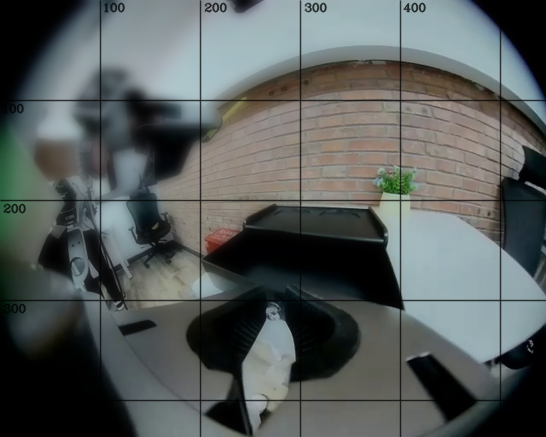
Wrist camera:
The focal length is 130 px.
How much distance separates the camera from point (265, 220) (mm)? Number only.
258
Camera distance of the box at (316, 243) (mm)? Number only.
193
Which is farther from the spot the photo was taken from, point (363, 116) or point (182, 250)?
point (182, 250)
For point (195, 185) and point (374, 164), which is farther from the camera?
point (195, 185)
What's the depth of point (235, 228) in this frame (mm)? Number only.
1051
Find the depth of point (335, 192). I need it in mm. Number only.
581
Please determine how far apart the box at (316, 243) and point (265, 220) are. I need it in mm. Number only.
110
